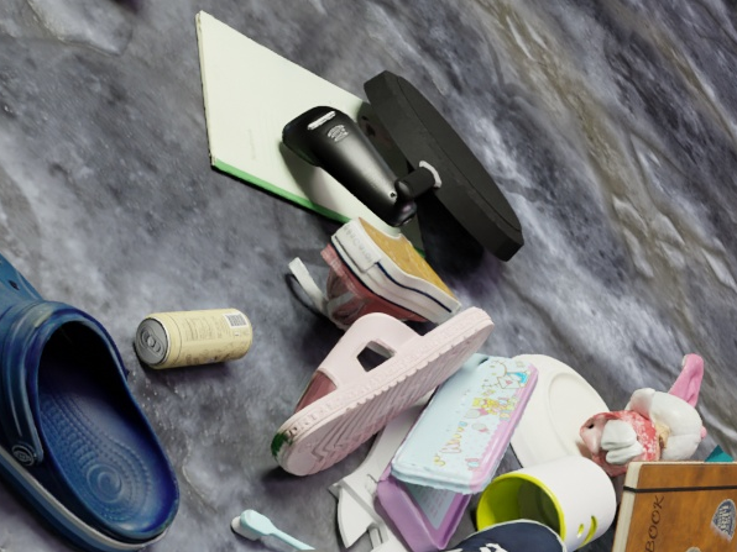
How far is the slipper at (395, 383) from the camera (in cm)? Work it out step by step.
Edge pixels: (276, 462), (481, 309)
Real span across the view ~ 19.6 cm
Apparent span = sqrt((481 - 276)**2 + (462 - 309)**2) = 256 px
Focal length ~ 1130 px
Distance from the camera = focal length * real span / apparent span = 1130 * 19.6 / 256 = 86.5 cm
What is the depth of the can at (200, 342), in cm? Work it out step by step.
Edge pixels: (133, 343), (252, 333)
Real span across the view ~ 8.4 cm
Apparent span = sqrt((252 - 133)**2 + (343 - 333)**2) = 119 px
Distance from the camera = focal length * real span / apparent span = 1130 * 8.4 / 119 = 79.8 cm
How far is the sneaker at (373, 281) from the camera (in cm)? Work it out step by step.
Edge pixels: (290, 286), (450, 288)
Real span across the view ~ 13.3 cm
Apparent span = sqrt((450 - 290)**2 + (288 - 286)**2) = 160 px
Distance from the camera = focal length * real span / apparent span = 1130 * 13.3 / 160 = 93.9 cm
